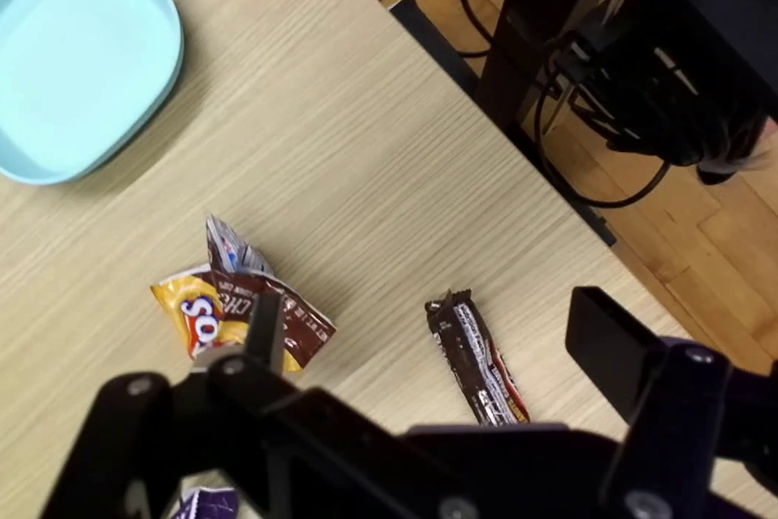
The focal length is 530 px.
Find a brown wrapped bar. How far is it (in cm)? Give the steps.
Position in the image: (474, 358)
Endpoints: (453, 372), (498, 351)
Span in pixels = √((498 - 453)² + (372 - 351)²) = 50 px
Actual span ≈ 3.3 cm
Distance = focal length · actual span / span in pixels = 530 · 3.3 / 50 = 35.0 cm
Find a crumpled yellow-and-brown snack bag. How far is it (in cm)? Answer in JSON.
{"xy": [235, 300], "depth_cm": 34.1}
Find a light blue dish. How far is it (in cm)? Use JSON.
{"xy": [62, 75], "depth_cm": 42.7}
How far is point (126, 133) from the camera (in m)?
0.390
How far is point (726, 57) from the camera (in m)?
0.286
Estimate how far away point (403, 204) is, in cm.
37.9
